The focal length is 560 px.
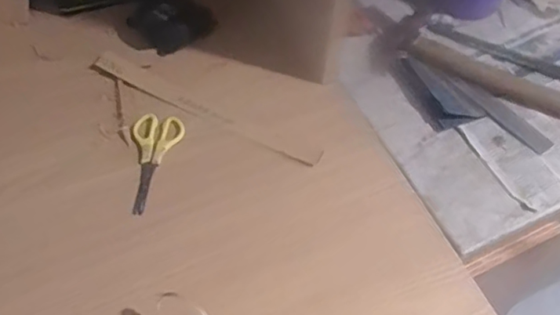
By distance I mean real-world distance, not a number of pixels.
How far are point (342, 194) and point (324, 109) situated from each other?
0.12 m

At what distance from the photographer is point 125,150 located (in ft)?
2.08

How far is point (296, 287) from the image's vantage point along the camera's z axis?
0.56m

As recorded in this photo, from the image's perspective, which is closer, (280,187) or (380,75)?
(280,187)

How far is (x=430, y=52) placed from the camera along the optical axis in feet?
2.31

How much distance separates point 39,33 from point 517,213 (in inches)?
24.60

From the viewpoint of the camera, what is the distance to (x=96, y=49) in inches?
27.97

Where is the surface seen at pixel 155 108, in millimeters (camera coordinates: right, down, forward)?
(-148, -58, 665)

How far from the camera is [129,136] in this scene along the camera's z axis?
2.094 ft

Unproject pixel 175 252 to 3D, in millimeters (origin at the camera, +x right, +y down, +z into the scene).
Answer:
(-107, 97, 570)

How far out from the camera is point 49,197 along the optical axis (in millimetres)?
604

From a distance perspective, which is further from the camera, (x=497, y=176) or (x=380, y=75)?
(x=380, y=75)

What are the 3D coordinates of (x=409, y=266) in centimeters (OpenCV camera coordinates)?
(13.2, 11.2, 57.1)

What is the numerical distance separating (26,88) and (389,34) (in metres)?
0.47

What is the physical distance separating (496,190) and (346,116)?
0.617ft

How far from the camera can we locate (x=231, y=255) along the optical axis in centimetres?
57.6

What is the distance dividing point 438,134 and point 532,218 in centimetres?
13.9

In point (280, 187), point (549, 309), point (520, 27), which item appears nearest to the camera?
point (280, 187)

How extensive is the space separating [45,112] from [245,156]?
0.25 m

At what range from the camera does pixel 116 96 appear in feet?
2.21

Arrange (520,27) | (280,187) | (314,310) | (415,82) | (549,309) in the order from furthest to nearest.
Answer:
(549,309), (520,27), (415,82), (280,187), (314,310)

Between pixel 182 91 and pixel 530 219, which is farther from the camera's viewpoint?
pixel 182 91

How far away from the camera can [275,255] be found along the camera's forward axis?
58.0 cm
